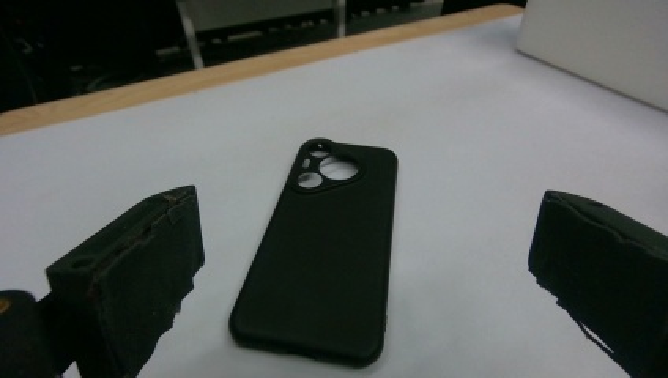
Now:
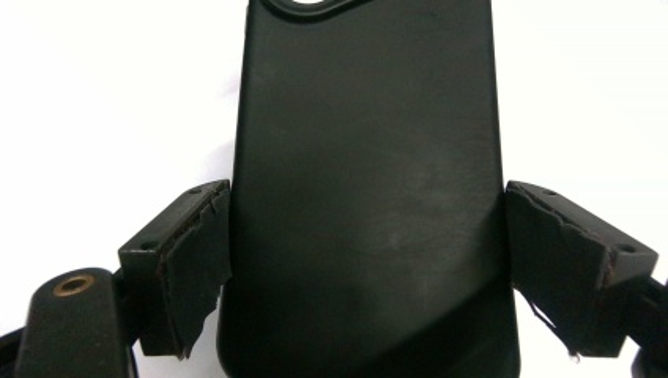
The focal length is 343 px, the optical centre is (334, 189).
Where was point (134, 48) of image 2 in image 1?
[249, 131]
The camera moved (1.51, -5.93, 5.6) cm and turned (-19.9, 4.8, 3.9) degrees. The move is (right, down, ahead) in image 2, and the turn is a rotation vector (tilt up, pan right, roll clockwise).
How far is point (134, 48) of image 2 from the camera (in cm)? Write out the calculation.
In image 1: (249, 131)
Lens distortion: small
Without the rotation = (249, 131) rotated by (19.9, -4.8, -3.9) degrees = (195, 0)
Disparity in x = 195 − 134 = 61 px
Pixels from centre = 195 − 334 = -139 px
Depth = (focal length × move right − pixels from centre × move ahead) / disparity = (343 × 1.51 − (-139) × 5.6) / 61 = (517.93 − (-778.4)) / 61 = 1296.33 / 61 = 21.3 cm
